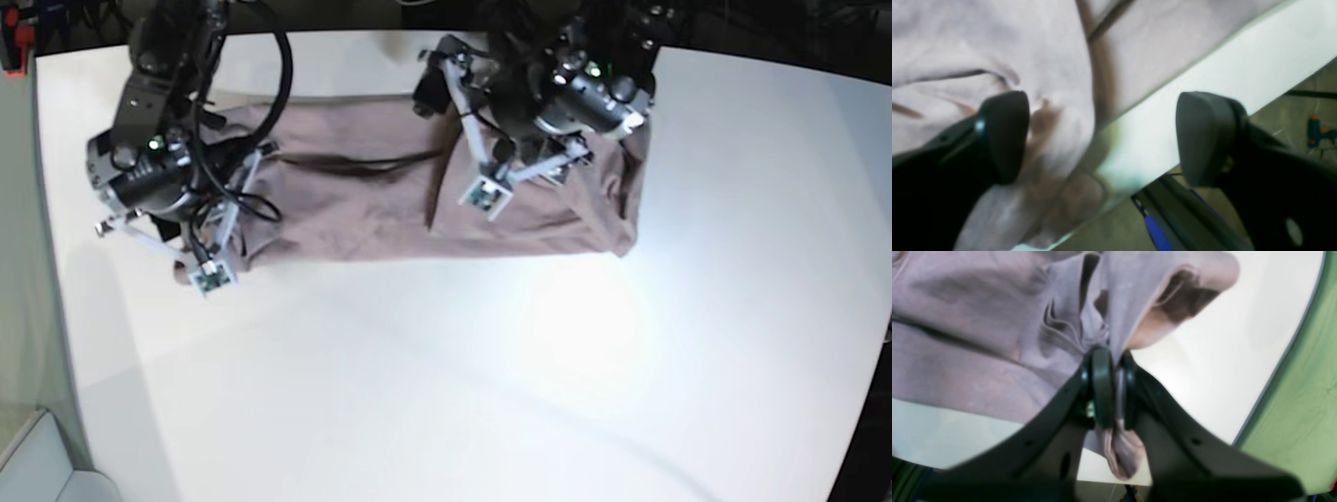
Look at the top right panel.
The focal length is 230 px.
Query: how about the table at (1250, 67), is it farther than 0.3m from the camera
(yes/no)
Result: no
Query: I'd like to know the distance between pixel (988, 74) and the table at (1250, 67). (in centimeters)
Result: 19cm
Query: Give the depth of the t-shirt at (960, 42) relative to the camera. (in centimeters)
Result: 13cm
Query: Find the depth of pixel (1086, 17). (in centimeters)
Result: 14cm
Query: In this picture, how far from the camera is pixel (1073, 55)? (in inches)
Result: 5in
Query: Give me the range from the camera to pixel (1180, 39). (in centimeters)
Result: 16cm
